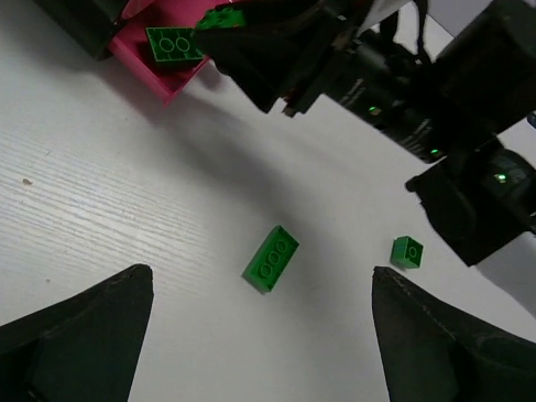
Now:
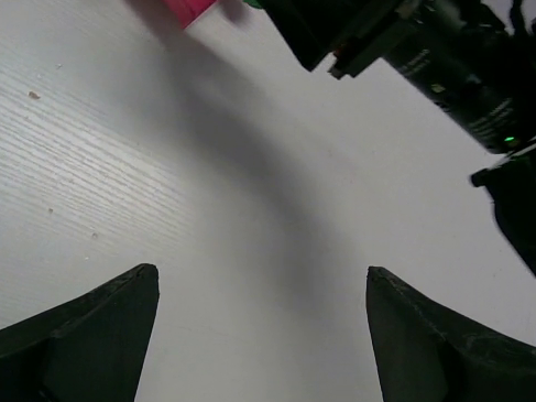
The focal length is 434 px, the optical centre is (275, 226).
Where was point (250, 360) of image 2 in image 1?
out of view
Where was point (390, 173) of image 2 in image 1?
[374, 206]
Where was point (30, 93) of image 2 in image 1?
[23, 180]
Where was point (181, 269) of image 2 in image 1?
[173, 321]
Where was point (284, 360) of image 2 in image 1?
[284, 399]
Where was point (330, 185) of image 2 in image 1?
[314, 226]
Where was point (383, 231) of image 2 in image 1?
[373, 263]
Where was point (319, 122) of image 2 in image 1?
[297, 169]
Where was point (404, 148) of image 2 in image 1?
[386, 180]
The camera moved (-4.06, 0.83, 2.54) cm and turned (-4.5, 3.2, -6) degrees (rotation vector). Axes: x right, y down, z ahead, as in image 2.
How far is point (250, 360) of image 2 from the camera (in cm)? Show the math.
Same point in image 1: out of view, so can't triangulate
Estimated depth ≈ 39.5 cm
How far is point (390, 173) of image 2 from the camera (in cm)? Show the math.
Same point in image 1: (374, 206)
Lens distortion: small
Corrected for the turn = (374, 206) rotated by (4.5, -3.2, 6) degrees = (353, 181)
Parallax in x = 353 - 390 = -37 px
Pixels from centre = 353 - 275 = 78 px
Depth = (focal length · move right - pixels from centre · move ahead) / parallax = (434 · (-4.06) - 78 · 2.54) / (-37) = (-1762.04 - 198.12) / (-37) = -1960.16 / (-37) = 53.0 cm
